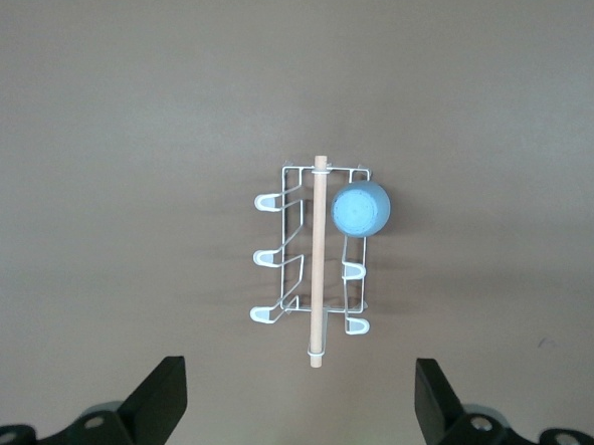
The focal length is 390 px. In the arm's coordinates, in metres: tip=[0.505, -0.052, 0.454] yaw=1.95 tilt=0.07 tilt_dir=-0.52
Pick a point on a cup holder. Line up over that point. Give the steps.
Cup holder: pixel (319, 260)
Going straight down, the gripper lands at: (333, 236)
Gap right in the image ≈ -0.012 m
Gap up in the image ≈ -0.005 m
Image right, in the arm's axes = (cos(yaw), sin(yaw)) = (cos(1.95), sin(1.95)) = (-0.370, 0.929)
Image up, in the arm's axes = (-sin(yaw), cos(yaw)) = (-0.929, -0.370)
Move = gap right × image right + gap up × image up = -0.012 × (-0.370, 0.929) + (-0.005) × (-0.929, -0.370) = (0.009, -0.009) m
Goal = tip + move = (0.505, -0.052) + (0.009, -0.009) = (0.514, -0.061) m
Length of the move = √(0.009² + (-0.009)²) = 0.013 m
Lined up already (within 0.02 m)? 0.013 < 0.02, so yes
